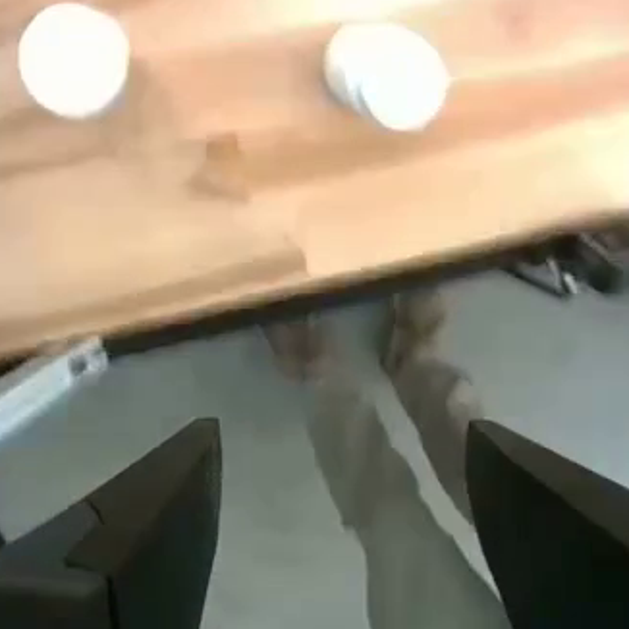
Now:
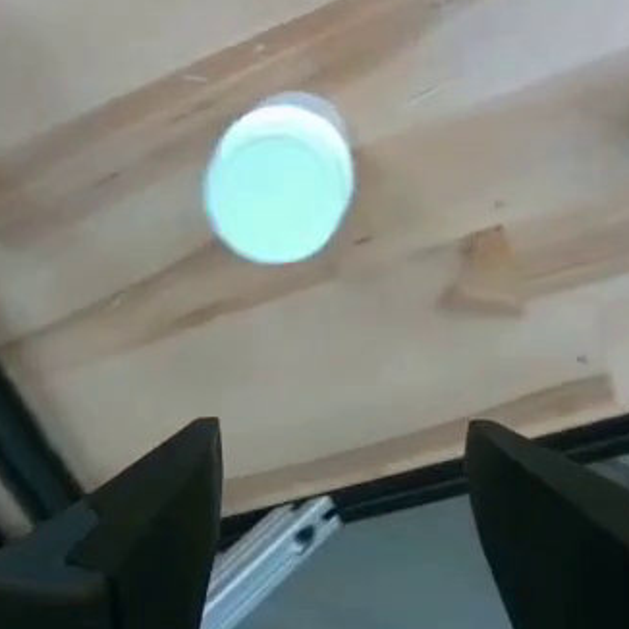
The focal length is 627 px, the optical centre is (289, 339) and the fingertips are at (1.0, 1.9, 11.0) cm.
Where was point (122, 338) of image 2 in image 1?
out of view
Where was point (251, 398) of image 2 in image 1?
[41, 249]
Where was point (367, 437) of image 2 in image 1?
[129, 287]
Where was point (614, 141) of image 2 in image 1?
[309, 84]
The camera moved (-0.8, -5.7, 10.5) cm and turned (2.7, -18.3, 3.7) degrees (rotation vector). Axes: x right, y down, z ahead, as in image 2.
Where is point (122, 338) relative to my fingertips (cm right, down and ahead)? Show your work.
Same point in image 1: out of view, so can't triangulate
Depth ≈ 28.2 cm
Right of the camera = (x - centre x) * depth / focal length = (122 - 289) * 28.2 / 627 = -7.5 cm
Down from the camera = (y - centre y) * depth / focal length = (338 - 339) * 28.2 / 627 = 0.0 cm
Offset = (right, down, depth) - fingertips = (-7.5, 0.0, 28.2) - (1.0, 1.9, 11.0) = (-8.5, -1.9, 17.2) cm
Would the fingertips close on that exact spot? no
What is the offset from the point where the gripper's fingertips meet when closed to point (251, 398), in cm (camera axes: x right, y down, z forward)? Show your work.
Same point in image 1: (41, 249)
Lens distortion: small
Corrected for the turn = (41, 249) rotated by (-2.7, 18.3, -3.7) degrees = (250, 293)
Parallax in y = 293 - 398 = -105 px
Pixels from centre = 293 - 339 = -46 px
Depth = (focal length * move down - pixels from centre * move ahead) / parallax = (627 * (-5.7) - (-46) * 10.5) / (-105) = (-3573.9 - (-483)) / (-105) = -3090.9 / (-105) = 29.4 cm
Right of the camera = (x - centre x) * depth / focal length = (251 - 289) * 29.4 / 627 = -1.8 cm
Down from the camera = (y - centre y) * depth / focal length = (398 - 339) * 29.4 / 627 = 2.8 cm
Offset = (right, down, depth) - fingertips = (-1.8, 2.8, 29.4) - (1.0, 1.9, 11.0) = (-2.8, 0.9, 18.4) cm
Would the fingertips close on that exact spot? no
